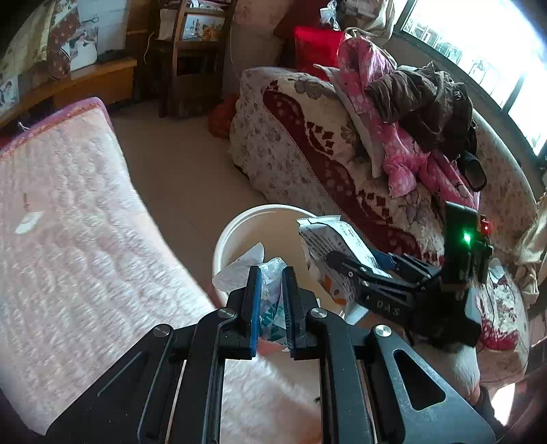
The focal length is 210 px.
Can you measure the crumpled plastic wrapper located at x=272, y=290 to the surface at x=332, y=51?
As the crow flies, the crumpled plastic wrapper located at x=272, y=290 to the surface at x=332, y=51 is 88.1cm.

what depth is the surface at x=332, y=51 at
The camera depth at the surface at x=332, y=51 is 58.9cm.

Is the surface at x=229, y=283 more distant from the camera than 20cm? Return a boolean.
False

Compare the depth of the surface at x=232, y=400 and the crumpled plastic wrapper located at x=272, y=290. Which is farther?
Depth comparison of the surface at x=232, y=400 and the crumpled plastic wrapper located at x=272, y=290: the farther is the surface at x=232, y=400.

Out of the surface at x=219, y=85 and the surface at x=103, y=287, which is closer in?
Measured from the camera, the closer of the surface at x=219, y=85 and the surface at x=103, y=287 is the surface at x=103, y=287.

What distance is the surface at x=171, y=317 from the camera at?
The image puts the surface at x=171, y=317 at a depth of 17.7cm.

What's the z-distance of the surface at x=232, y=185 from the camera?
The z-distance from the camera to the surface at x=232, y=185 is 92.9cm.

